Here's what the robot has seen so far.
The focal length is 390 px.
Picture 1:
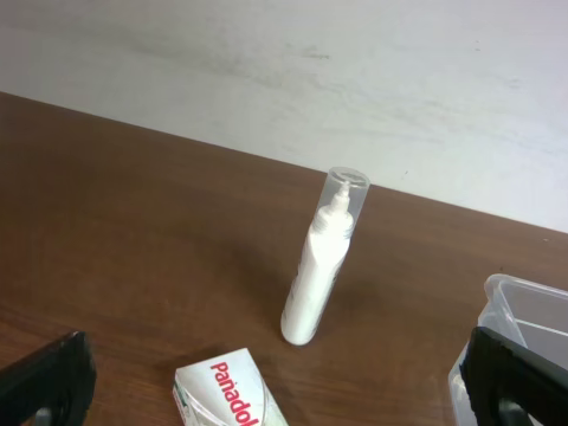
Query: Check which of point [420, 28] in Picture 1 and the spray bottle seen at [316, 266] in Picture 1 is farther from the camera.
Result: Point [420, 28] in Picture 1.
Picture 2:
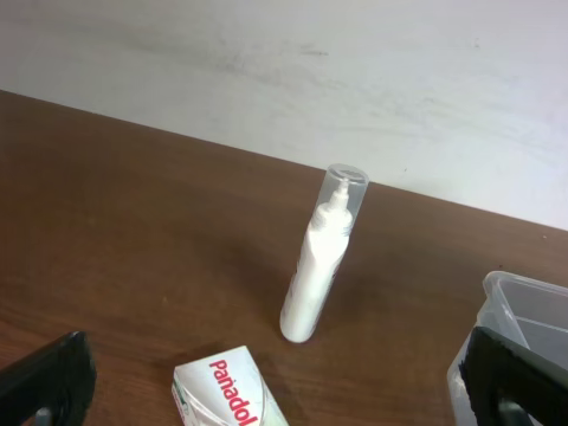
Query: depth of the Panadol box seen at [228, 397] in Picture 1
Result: 22.8cm.
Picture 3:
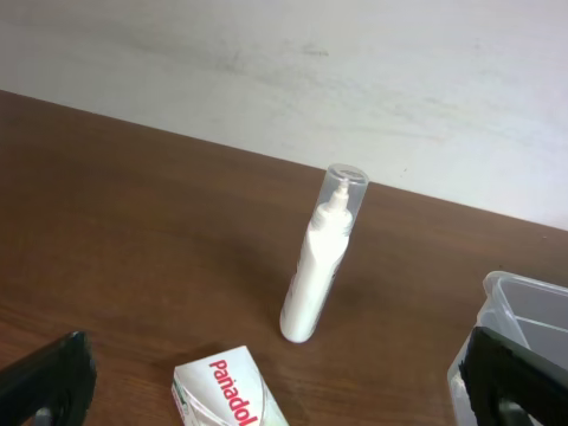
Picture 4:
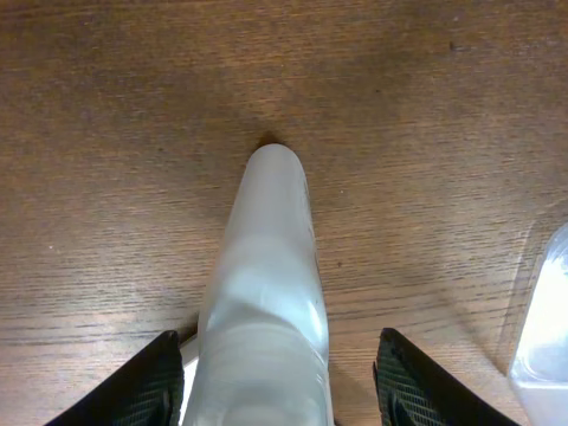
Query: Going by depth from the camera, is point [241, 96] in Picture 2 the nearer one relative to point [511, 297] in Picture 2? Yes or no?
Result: No.
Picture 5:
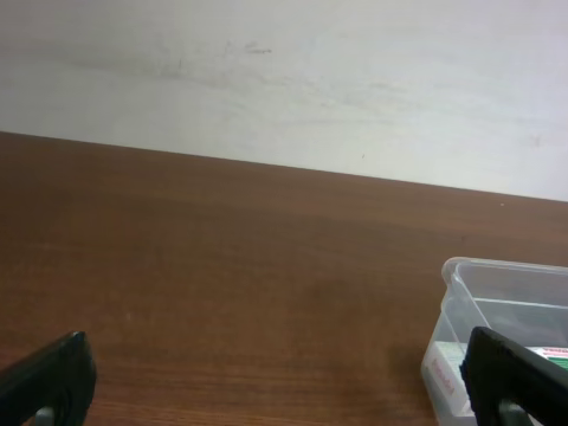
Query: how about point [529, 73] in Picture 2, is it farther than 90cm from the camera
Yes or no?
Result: No.
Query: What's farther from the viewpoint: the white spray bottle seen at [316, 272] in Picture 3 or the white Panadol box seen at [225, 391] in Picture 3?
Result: The white spray bottle.
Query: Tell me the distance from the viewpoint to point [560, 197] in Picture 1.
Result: 60.6cm.
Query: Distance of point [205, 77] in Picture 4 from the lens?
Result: 16.0cm.
